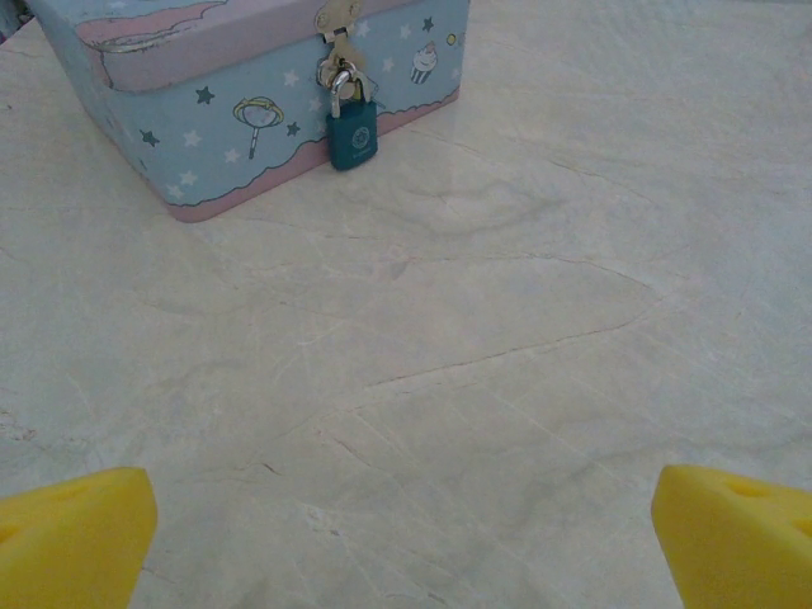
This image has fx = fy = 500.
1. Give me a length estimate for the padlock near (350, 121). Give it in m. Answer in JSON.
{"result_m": 0.043}
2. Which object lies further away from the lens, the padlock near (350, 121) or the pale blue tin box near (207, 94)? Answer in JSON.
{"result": "padlock"}
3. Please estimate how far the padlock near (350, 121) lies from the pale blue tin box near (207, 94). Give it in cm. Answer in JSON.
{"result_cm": 6.2}
